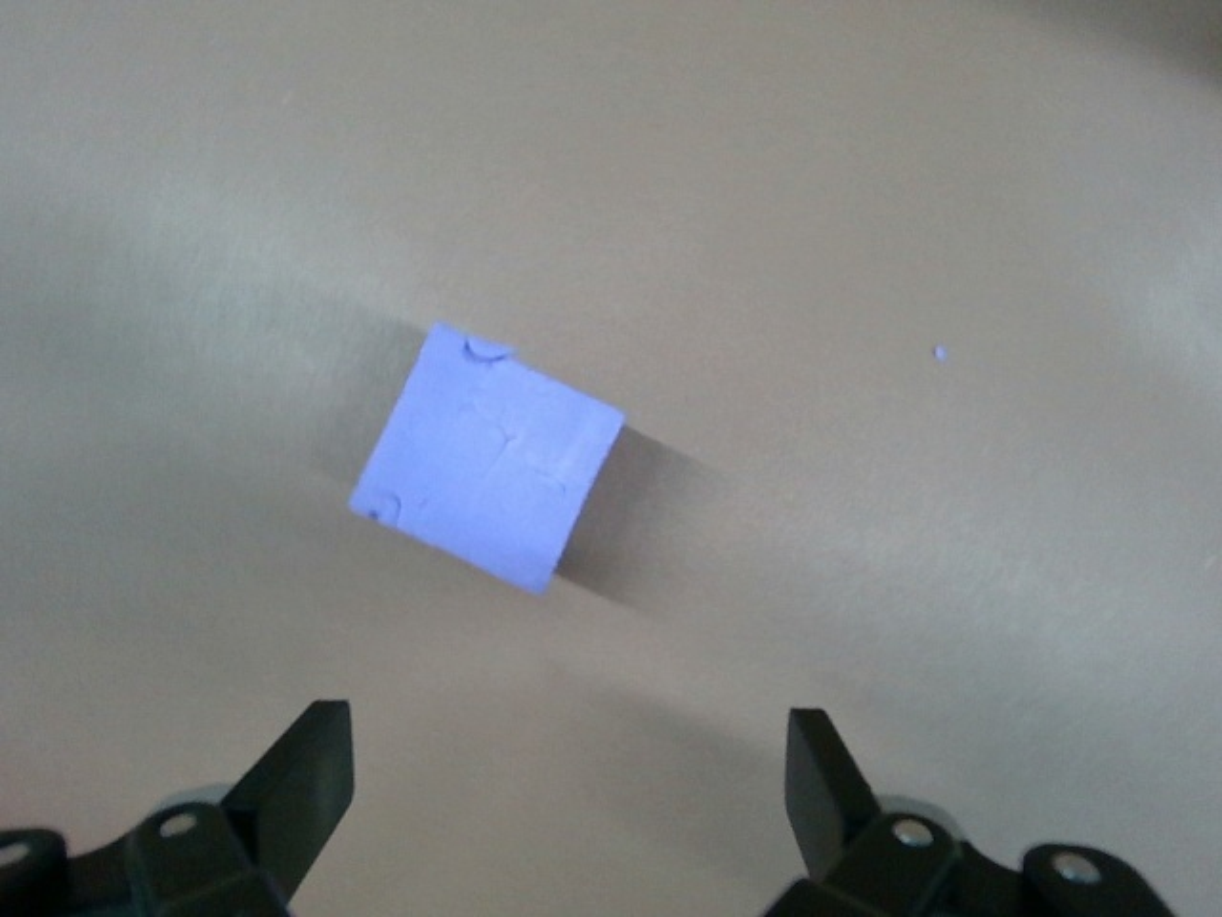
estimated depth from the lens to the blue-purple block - 21.2cm
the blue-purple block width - 6.1cm
